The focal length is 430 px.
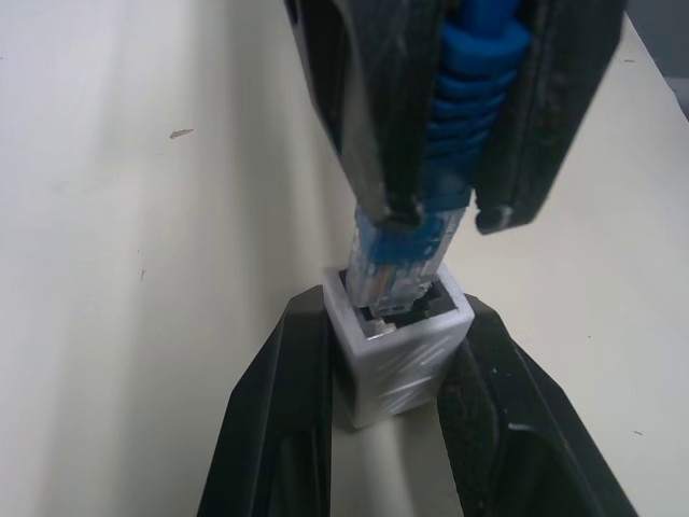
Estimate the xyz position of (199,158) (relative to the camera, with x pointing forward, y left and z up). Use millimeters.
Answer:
(128, 44, 31)

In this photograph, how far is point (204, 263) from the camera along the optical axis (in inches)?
4.31

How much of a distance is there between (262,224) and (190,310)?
30 mm

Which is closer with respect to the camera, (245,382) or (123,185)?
(245,382)

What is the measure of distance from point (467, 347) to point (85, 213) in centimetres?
10.6

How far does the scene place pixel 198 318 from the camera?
0.10m

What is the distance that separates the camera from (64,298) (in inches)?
4.03

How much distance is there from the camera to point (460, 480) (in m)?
0.07

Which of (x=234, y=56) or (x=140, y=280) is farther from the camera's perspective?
(x=234, y=56)

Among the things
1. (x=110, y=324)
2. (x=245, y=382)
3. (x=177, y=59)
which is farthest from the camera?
(x=177, y=59)

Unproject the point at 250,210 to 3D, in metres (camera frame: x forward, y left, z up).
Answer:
(0.119, 0.026, 0.014)

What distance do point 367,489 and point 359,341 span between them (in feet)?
0.12

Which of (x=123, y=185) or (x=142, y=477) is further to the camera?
(x=123, y=185)

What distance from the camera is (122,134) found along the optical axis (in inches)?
5.22

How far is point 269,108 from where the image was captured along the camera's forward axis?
14.1cm

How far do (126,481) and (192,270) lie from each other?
0.159 feet

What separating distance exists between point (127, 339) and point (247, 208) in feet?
0.15

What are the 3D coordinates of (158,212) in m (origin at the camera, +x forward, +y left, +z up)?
(0.117, 0.052, 0.013)

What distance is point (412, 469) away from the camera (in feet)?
0.28

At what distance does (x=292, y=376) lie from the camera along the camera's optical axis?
62 mm

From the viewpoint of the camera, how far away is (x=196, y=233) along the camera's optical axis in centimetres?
11.4

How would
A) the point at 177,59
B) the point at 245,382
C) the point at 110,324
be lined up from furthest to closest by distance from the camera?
the point at 177,59 → the point at 110,324 → the point at 245,382

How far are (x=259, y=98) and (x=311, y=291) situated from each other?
0.09m
